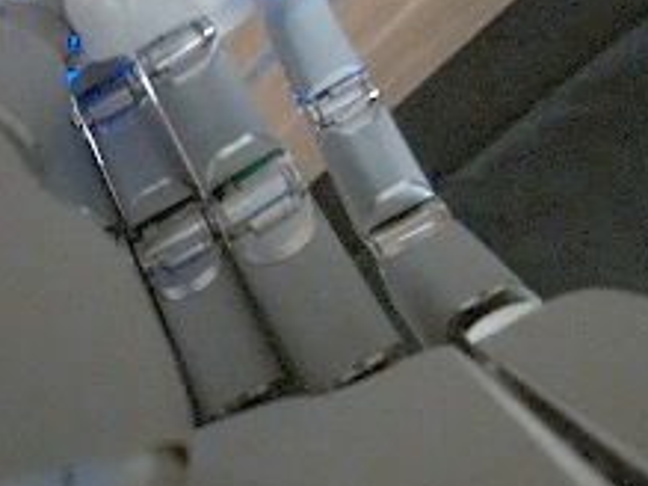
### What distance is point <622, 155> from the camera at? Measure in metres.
About 0.502m from the camera.

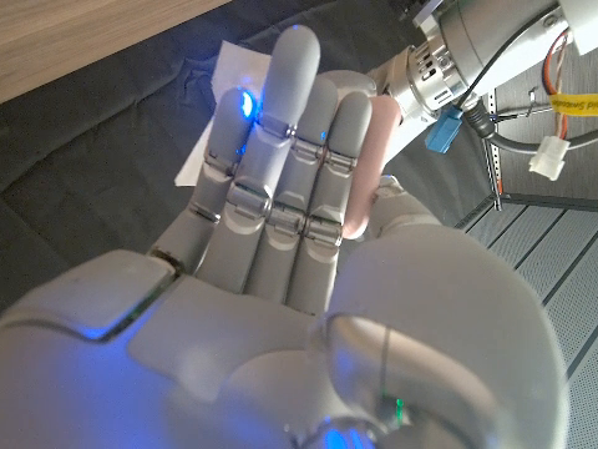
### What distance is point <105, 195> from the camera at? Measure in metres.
About 0.513m from the camera.

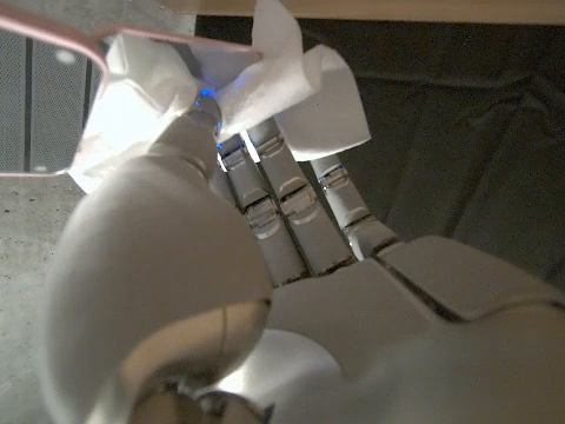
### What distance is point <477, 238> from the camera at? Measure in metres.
About 0.391m from the camera.

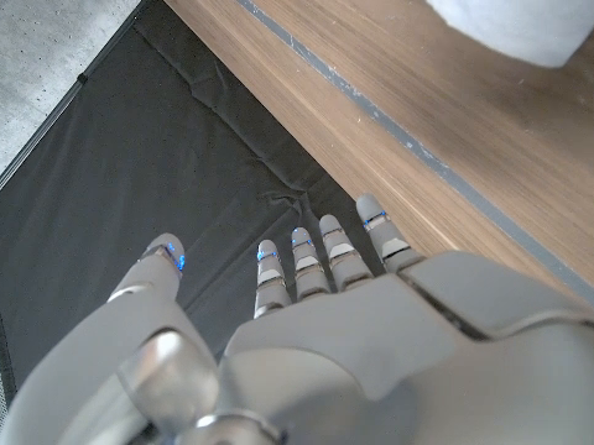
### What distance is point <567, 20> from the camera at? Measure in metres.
About 0.100m from the camera.

